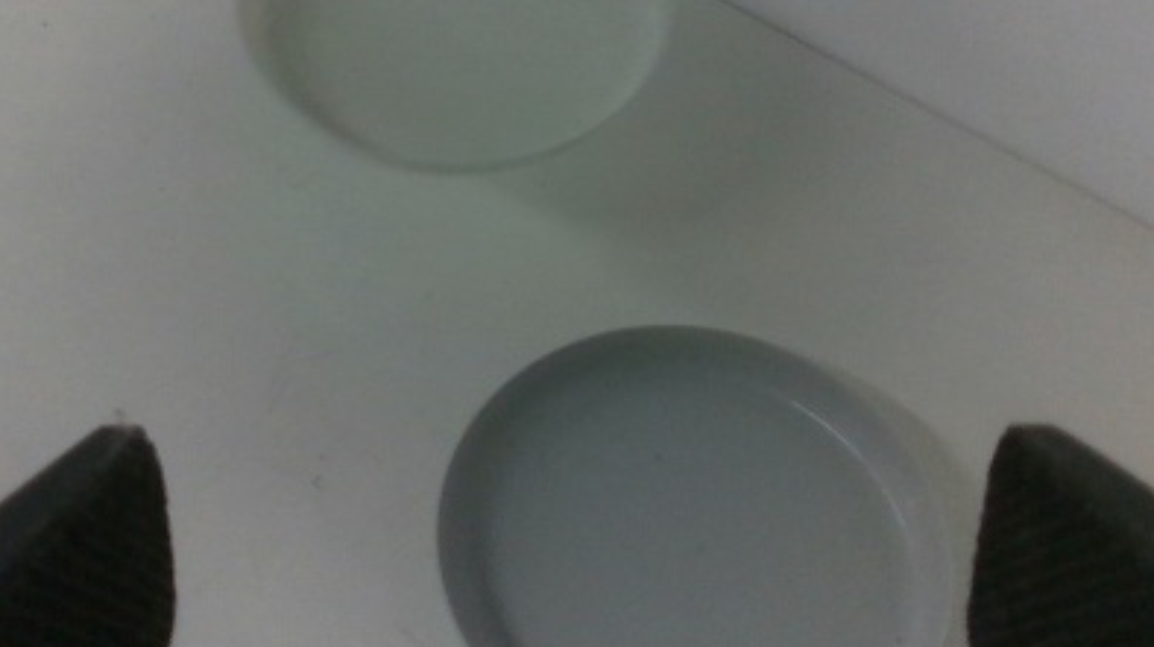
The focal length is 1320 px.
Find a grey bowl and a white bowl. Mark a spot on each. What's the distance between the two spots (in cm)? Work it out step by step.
Grey bowl: pixel (698, 510), depth ≈ 50.7 cm
White bowl: pixel (461, 45), depth ≈ 57.8 cm
Offset across the image ≈ 20.7 cm
Depth offset = 57.8 − 50.7 = 7.1 cm
Distance = √(offset across the image² + depth offset²) = √(20.7² + 7.1²) = 21.9 cm
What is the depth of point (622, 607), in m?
0.481
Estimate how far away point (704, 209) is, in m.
0.618
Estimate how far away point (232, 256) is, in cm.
60.1
